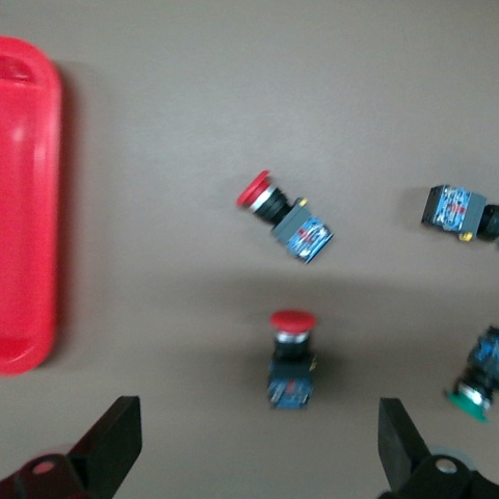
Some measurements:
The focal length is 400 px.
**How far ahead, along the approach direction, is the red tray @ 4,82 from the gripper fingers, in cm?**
18.0 cm

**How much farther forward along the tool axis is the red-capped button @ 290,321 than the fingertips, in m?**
0.169 m

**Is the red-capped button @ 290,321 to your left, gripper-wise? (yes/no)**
no

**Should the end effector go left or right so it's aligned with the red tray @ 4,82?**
left

